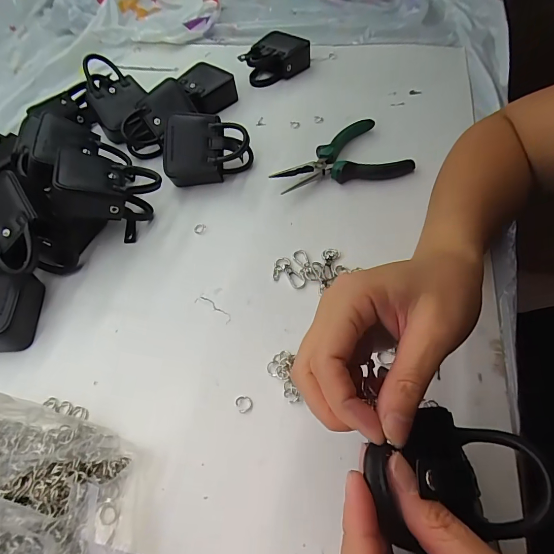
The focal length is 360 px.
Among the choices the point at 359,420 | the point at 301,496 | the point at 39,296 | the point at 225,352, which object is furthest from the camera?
the point at 39,296

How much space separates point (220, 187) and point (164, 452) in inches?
11.31

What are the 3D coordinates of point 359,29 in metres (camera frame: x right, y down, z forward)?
(0.137, -0.411, 0.606)

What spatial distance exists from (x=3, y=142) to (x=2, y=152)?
18 mm

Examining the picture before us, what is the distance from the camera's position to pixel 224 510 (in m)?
0.252

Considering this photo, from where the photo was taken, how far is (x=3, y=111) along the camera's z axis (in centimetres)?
58.5

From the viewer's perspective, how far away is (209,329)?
1.092 feet

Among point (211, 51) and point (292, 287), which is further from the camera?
point (211, 51)

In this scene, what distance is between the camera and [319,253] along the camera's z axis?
368 millimetres

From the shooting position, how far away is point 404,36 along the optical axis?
0.596m

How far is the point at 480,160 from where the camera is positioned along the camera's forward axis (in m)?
0.303

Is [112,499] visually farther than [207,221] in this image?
No

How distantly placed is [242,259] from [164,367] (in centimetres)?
12.8

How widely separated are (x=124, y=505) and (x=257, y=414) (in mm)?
110

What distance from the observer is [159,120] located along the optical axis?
44.5 centimetres

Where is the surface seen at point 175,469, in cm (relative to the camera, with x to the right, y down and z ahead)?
(-7.5, 14.2, 26.9)

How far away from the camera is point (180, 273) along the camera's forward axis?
1.221ft

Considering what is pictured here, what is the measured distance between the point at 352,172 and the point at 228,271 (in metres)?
0.180

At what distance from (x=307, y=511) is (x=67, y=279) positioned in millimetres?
314

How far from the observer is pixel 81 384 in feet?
1.019

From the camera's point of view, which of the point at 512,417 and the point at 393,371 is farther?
the point at 512,417

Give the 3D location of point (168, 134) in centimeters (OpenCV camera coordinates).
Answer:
(-12.3, -16.1, 41.4)

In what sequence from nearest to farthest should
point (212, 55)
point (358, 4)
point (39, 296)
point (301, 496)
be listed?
point (301, 496), point (39, 296), point (212, 55), point (358, 4)
